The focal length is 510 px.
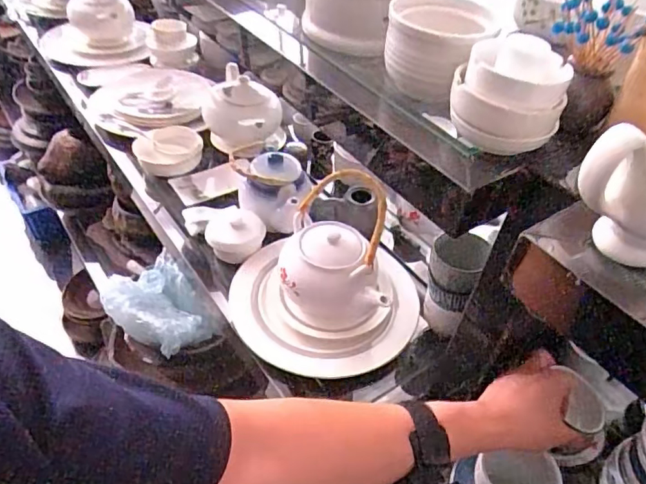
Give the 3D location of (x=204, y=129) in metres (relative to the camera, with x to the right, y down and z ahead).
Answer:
(-0.231, -0.219, 1.018)

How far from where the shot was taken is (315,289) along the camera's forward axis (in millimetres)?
662

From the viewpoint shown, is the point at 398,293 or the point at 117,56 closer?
the point at 398,293

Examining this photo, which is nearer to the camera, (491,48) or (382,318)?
(491,48)

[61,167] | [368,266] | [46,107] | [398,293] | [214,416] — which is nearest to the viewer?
[214,416]

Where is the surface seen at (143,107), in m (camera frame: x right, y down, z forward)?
(-0.378, -0.284, 1.106)

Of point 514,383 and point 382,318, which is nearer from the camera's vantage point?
point 514,383

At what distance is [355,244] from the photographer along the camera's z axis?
2.203 ft

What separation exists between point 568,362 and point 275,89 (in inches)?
29.05

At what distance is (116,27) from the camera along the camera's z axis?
4.305ft

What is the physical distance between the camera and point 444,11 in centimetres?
50.5

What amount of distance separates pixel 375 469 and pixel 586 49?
37.0cm

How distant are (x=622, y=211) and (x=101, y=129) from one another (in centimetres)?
100.8

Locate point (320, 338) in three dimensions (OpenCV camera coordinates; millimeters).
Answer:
(-3, 128, 673)

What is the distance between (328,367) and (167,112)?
698mm

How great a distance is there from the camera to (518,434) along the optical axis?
460 millimetres

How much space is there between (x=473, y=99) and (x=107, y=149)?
86.9 cm

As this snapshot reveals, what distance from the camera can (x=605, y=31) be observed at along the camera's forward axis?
386 mm

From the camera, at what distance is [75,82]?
50.80 inches

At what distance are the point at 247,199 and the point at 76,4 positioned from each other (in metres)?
0.979

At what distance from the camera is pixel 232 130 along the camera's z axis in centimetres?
97.0

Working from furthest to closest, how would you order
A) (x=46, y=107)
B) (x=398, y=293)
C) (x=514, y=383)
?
(x=46, y=107) > (x=398, y=293) > (x=514, y=383)

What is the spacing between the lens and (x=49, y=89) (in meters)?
1.511
